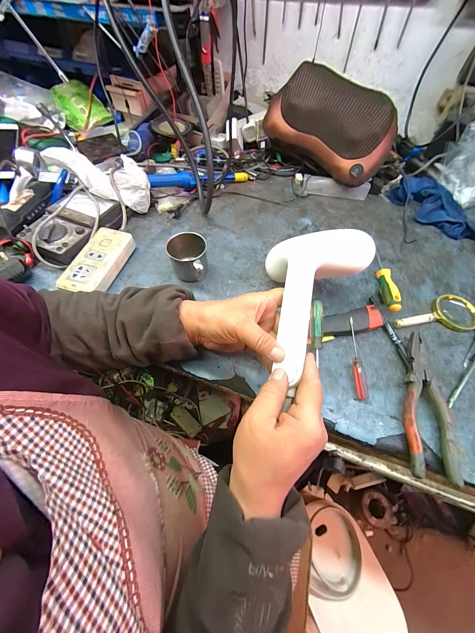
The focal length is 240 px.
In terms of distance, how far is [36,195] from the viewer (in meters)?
0.504

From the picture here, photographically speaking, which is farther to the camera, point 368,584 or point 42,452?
point 368,584

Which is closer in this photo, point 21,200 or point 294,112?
point 21,200

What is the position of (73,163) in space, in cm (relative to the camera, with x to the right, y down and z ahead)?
(-32.3, -30.1, 47.0)

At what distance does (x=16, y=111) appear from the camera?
68.4 centimetres

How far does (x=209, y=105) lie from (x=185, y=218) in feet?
1.308

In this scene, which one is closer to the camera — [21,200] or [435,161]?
[21,200]

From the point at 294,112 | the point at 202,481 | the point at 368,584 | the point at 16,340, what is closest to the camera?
the point at 16,340

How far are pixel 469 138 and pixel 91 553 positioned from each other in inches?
34.11

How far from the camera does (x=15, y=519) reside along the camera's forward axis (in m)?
0.141

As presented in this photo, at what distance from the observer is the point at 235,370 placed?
360mm

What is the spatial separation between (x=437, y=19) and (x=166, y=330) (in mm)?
842

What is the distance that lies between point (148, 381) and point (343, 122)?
116.0 cm

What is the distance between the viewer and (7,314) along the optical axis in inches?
9.11

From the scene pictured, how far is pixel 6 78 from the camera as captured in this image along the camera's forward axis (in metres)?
0.639

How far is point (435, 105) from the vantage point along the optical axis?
0.601 metres

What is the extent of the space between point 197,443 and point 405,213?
67.7 cm

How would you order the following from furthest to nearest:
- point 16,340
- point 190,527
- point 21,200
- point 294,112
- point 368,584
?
point 368,584, point 294,112, point 21,200, point 190,527, point 16,340

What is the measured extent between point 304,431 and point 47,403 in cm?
22.7

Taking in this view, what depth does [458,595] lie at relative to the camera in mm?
832

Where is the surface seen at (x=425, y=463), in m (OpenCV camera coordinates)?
(0.228, 0.179, 0.290)

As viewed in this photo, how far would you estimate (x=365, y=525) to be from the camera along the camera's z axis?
89.9 cm

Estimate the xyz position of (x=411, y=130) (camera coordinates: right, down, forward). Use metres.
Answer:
(0.476, -0.509, 0.654)
